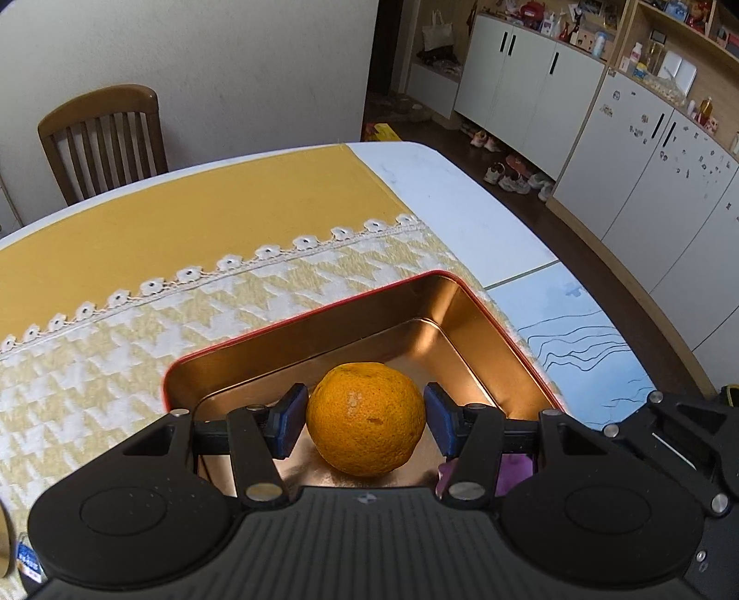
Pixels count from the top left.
Does the surface at 411,586 or the surface at 166,177 sit farther from the camera?
Answer:
surface at 166,177
Does the surface at 451,429 or the surface at 139,407 sit farther from the camera?
Answer:
surface at 139,407
Does the surface at 256,265 or the surface at 192,367 sit farther from the camera?
Answer:
surface at 256,265
What is the distance between the camera and the surface at 278,577? (Unit: millimetres) No need to be exact. Number only.
Answer:
39
